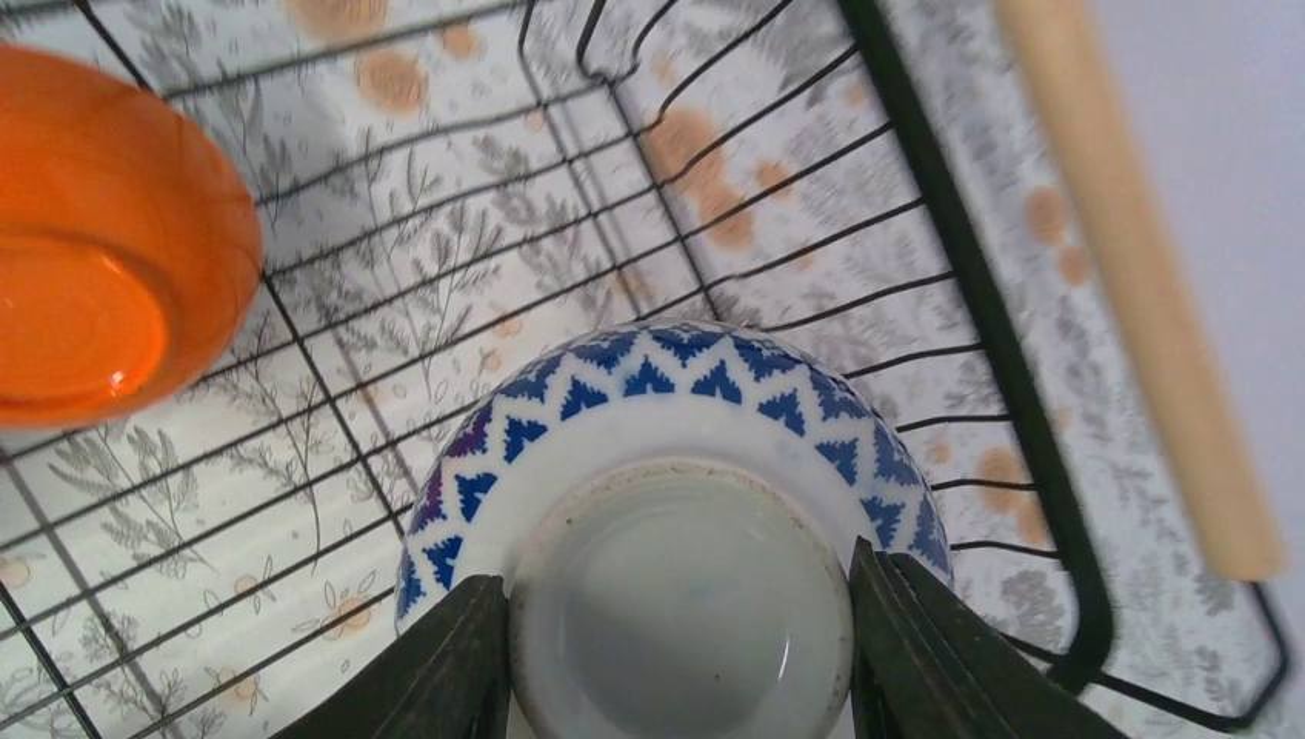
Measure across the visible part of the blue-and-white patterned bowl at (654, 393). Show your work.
Actual size ≈ 8.3 cm
Edge pixels: (427, 484), (900, 443)
Size in pixels = sqrt((900 - 427)^2 + (484 - 443)^2) = 475 px
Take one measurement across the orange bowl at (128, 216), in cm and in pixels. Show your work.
Actual size ≈ 9.6 cm
Edge pixels: (130, 86), (130, 411)
Size in pixels = 411 - 86 = 325 px
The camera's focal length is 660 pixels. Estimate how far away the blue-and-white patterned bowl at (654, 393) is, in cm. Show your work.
Depth = focal length * actual size / size in pixels = 660 * 8.3 / 475 = 11.5 cm
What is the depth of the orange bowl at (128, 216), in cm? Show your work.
Depth = focal length * actual size / size in pixels = 660 * 9.6 / 325 = 19.5 cm
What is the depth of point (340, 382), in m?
0.28
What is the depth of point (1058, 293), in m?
0.44
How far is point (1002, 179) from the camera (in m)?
0.43
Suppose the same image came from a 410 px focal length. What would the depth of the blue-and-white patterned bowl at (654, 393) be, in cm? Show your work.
Depth = focal length * actual size / size in pixels = 410 * 8.3 / 475 = 7.2 cm
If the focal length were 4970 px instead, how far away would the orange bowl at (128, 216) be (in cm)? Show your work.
Depth = focal length * actual size / size in pixels = 4970 * 9.6 / 325 = 146.8 cm
